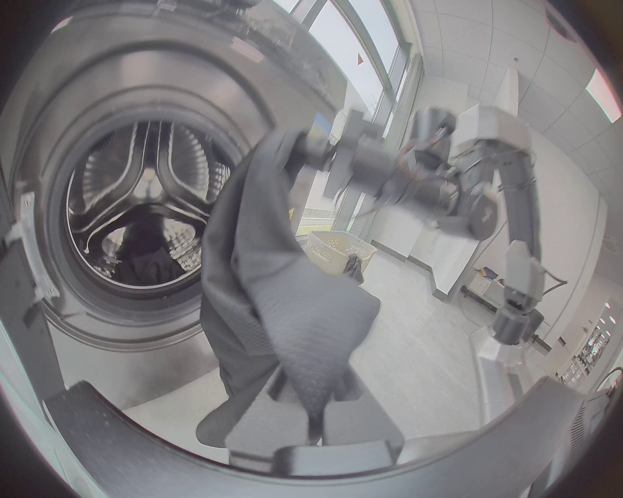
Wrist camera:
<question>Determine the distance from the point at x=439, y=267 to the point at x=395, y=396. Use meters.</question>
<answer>1.902 meters.</answer>
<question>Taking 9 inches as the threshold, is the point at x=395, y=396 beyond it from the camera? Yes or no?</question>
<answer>Yes.</answer>
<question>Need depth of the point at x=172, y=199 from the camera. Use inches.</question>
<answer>14.7 inches.</answer>
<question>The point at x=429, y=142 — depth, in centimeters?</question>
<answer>13.0 centimeters.</answer>
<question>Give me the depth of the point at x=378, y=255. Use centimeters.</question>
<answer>221.3 centimeters.</answer>
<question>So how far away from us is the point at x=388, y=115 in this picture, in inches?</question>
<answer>65.1 inches.</answer>
